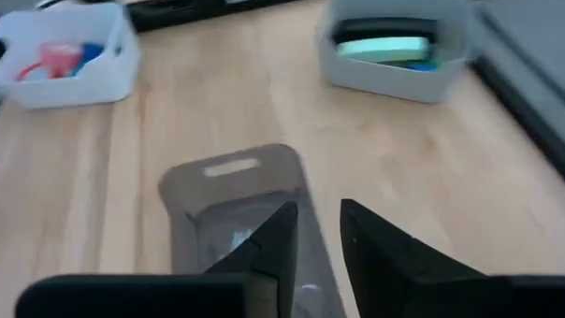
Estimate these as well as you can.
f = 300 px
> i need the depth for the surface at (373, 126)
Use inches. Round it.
16 inches
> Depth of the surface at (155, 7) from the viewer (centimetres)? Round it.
56 centimetres
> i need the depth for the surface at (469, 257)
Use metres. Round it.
0.30 metres
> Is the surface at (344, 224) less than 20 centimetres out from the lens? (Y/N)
Y
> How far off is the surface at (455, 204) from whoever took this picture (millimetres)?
336 millimetres
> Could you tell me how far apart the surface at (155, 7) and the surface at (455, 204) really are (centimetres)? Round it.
59 centimetres
